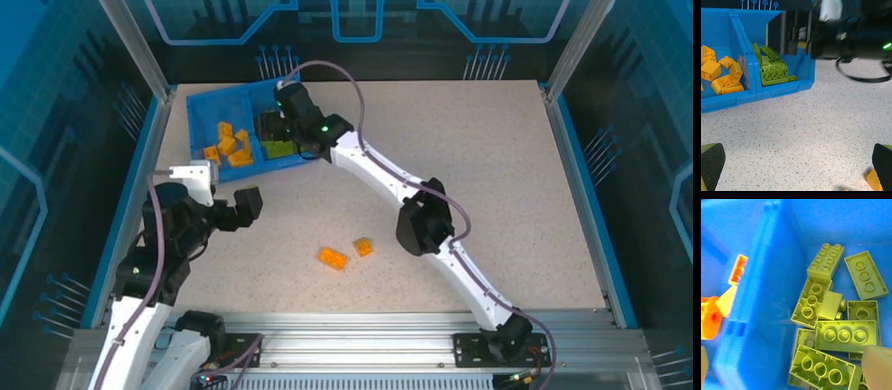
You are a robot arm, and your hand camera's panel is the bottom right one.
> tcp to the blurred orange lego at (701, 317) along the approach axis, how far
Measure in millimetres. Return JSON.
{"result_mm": 151}
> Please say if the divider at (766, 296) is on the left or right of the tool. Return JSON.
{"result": "left"}
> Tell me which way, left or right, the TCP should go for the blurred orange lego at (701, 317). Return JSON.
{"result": "left"}
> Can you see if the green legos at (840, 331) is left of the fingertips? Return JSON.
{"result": false}
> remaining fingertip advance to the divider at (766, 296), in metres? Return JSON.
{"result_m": 0.09}
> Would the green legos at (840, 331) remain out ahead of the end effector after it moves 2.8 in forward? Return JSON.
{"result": true}
